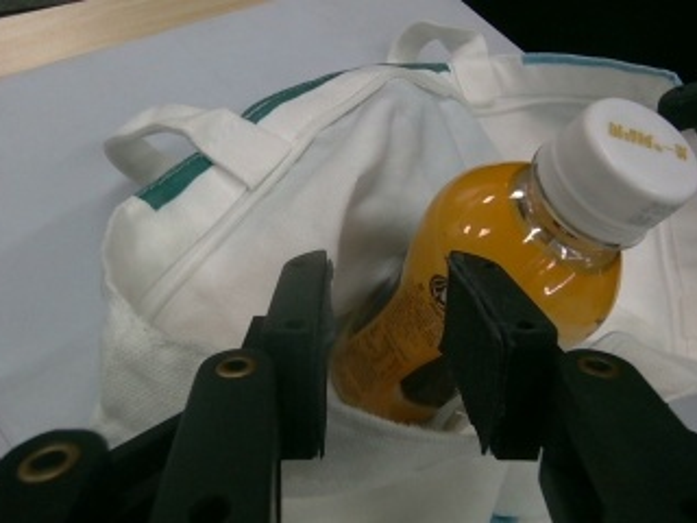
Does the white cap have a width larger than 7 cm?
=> No
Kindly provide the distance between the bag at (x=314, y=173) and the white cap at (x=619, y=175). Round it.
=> 10 cm
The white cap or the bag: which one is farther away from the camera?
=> The bag
